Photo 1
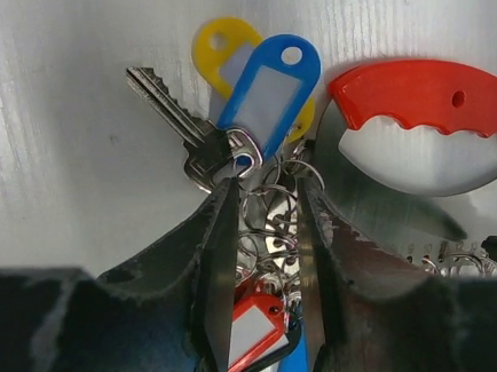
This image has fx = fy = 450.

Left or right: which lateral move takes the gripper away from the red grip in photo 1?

left

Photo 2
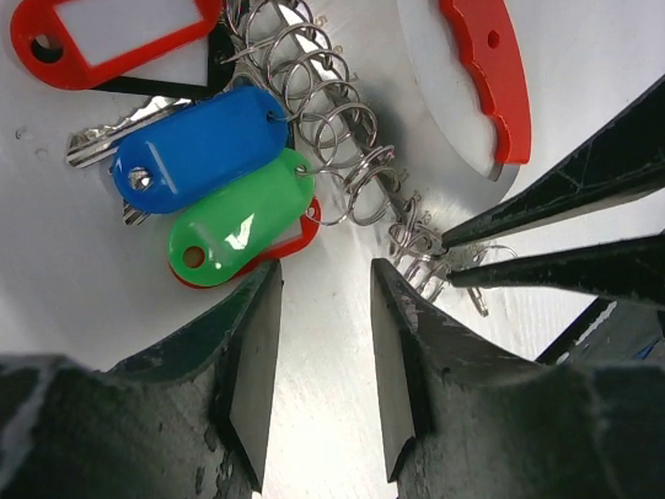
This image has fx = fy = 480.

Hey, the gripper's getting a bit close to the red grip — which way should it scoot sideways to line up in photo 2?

right

